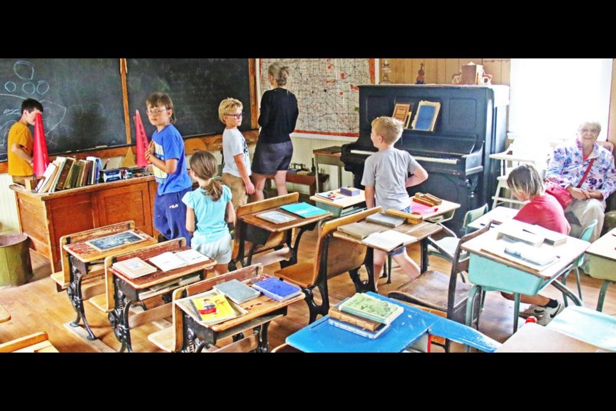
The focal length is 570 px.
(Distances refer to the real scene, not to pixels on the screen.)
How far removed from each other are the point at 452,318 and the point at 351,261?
30.2 inches

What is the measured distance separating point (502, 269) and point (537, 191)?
2.20ft

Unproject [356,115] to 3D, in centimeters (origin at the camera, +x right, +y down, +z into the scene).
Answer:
(58, -107, 675)

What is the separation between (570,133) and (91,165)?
4.50 m

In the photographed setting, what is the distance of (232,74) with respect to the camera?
6824mm

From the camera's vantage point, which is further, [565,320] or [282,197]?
[282,197]

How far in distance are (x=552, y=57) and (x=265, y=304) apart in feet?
7.79

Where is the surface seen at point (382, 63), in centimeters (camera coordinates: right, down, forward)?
(81, -154, 616)

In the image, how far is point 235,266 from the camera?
4.36m

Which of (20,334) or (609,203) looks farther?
(609,203)

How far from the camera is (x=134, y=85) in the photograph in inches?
234

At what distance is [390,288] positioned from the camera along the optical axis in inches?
174

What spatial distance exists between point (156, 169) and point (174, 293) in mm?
1649

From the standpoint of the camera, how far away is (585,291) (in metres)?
4.30

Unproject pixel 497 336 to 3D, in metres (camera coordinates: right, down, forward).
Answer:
(1.20, 0.83, 3.59)

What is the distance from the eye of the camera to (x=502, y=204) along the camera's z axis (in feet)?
18.6

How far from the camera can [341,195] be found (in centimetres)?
465

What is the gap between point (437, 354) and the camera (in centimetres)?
49

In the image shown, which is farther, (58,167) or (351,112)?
(351,112)

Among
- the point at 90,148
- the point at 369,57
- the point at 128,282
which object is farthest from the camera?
the point at 90,148

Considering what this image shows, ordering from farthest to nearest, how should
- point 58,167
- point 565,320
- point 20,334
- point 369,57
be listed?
point 58,167
point 20,334
point 565,320
point 369,57

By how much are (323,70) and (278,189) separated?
1.98m

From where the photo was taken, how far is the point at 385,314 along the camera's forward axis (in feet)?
7.73
